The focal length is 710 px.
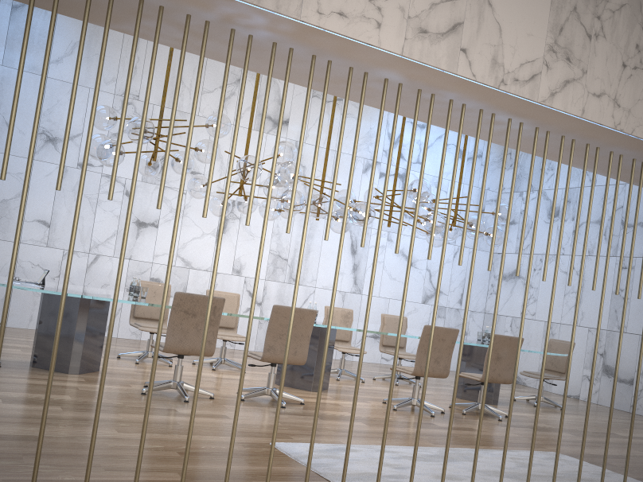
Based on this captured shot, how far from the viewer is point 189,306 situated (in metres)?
6.47

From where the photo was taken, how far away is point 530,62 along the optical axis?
428cm

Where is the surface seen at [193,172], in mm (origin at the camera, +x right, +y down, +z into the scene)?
(-2097, -1115, 11571)

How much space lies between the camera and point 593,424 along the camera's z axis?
916 cm

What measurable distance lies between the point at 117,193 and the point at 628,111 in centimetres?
815

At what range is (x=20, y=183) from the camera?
10.3 metres

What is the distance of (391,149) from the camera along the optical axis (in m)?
4.13

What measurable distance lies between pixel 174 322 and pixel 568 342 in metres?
6.59

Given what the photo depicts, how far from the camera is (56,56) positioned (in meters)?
10.5

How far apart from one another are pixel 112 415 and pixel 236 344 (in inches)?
259

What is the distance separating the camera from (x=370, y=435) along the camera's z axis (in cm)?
614

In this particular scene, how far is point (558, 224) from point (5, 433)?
1104cm

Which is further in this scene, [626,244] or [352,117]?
[352,117]

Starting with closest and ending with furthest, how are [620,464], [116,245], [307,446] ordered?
[307,446] → [620,464] → [116,245]

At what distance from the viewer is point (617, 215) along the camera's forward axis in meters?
12.1

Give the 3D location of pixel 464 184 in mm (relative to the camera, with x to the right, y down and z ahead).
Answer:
(2862, -1138, 14273)

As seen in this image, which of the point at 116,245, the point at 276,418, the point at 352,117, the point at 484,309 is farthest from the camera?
the point at 484,309

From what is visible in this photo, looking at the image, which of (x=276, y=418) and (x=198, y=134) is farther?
(x=198, y=134)

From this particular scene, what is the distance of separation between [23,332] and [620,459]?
7742 mm

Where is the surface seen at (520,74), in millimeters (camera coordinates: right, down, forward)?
(1179, -986, 4242)

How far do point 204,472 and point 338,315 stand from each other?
248 inches

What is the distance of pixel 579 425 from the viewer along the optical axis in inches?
347

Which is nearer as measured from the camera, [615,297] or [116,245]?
[116,245]
